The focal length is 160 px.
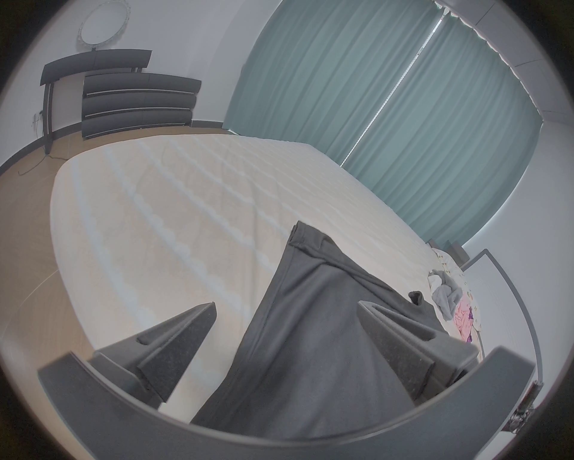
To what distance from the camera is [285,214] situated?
31.7 cm

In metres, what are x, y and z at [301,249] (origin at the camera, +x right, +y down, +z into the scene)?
(0.024, 0.033, 0.256)

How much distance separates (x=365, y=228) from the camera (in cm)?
49.0

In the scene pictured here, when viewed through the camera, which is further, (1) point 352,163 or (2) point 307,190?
(1) point 352,163

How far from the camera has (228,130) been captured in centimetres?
183.8

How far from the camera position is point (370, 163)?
1302mm

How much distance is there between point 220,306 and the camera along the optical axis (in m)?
0.147

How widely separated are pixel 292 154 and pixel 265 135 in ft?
4.237

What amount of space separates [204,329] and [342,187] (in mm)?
761

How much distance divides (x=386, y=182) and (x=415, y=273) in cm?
116.1

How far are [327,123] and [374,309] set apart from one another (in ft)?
5.591

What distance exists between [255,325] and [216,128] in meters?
2.371

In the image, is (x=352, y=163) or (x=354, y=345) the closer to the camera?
(x=354, y=345)

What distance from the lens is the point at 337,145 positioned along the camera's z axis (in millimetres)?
1375

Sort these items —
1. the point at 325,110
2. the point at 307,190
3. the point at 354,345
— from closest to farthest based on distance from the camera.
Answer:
the point at 354,345 < the point at 307,190 < the point at 325,110

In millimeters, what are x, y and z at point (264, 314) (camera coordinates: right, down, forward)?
(-25, 94, 160)

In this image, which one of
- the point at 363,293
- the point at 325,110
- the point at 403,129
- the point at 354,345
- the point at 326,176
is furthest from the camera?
the point at 325,110

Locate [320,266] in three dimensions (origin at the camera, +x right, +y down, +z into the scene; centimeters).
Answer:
(5.7, 6.1, 25.3)

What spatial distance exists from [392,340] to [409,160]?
1682 millimetres

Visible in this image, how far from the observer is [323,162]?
920 millimetres

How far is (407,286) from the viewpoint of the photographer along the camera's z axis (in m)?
0.371

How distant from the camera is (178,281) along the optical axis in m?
0.140
